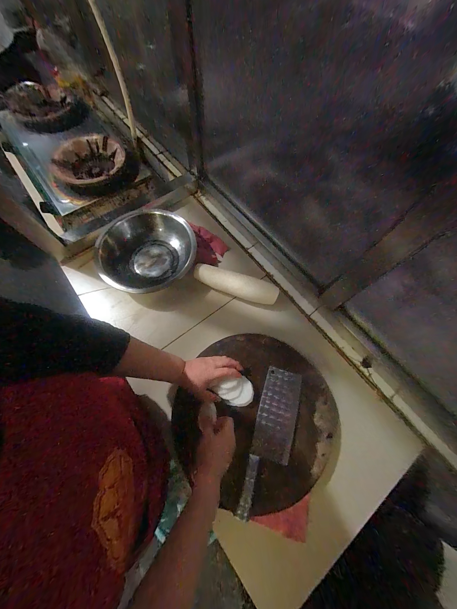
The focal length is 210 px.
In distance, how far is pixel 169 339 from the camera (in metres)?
0.60

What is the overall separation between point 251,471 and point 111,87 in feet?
4.20

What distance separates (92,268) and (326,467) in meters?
0.83

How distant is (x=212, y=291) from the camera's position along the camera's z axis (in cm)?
63.8

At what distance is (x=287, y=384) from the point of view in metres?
0.53

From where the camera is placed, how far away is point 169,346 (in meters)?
0.59

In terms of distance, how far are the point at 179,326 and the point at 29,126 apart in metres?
1.07

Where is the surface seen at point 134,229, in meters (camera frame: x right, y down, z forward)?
(-0.301, -0.238, 0.672)

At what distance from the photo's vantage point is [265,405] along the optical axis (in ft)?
1.66

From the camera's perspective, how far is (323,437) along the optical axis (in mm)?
484

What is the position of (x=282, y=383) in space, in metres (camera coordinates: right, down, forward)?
(0.136, 0.199, 0.530)

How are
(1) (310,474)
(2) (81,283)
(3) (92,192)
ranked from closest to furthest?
(1) (310,474) → (2) (81,283) → (3) (92,192)

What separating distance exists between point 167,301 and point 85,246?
316 millimetres

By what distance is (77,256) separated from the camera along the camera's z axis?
2.162 ft

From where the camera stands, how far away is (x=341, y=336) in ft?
2.00

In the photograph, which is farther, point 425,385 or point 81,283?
point 81,283

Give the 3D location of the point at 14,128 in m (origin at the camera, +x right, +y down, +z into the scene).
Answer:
(-0.888, -0.727, 0.871)

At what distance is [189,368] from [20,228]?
23.56 inches

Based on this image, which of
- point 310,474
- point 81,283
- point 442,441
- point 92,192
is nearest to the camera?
point 310,474

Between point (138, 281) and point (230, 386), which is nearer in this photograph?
point (230, 386)

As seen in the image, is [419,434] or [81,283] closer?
[419,434]

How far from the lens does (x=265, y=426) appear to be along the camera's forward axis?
0.48 m

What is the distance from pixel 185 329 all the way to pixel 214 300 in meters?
0.12
